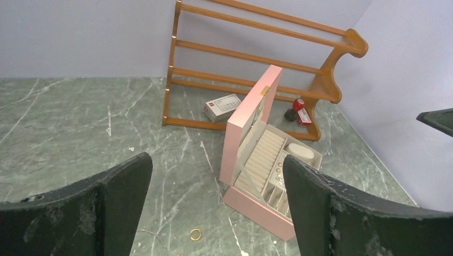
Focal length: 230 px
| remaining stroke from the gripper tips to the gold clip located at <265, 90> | 9.9 in |
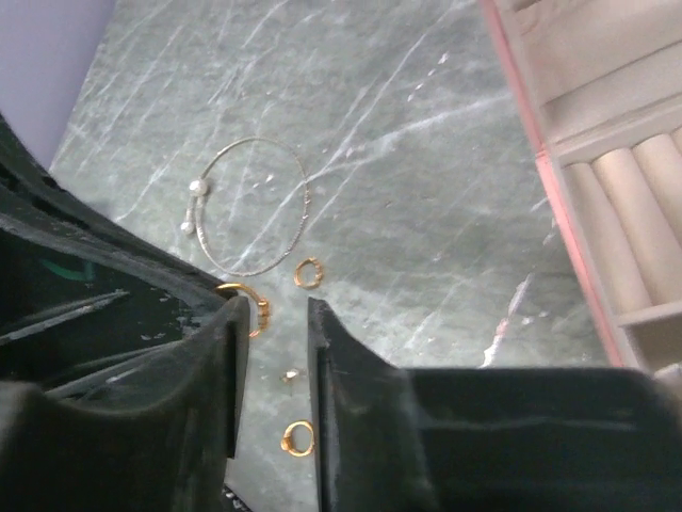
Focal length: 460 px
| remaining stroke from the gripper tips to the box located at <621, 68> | 3.1 in |
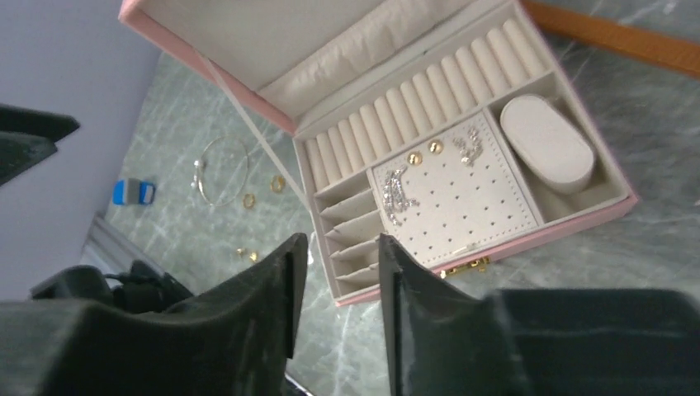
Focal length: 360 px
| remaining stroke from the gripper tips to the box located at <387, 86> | 8.0 in |
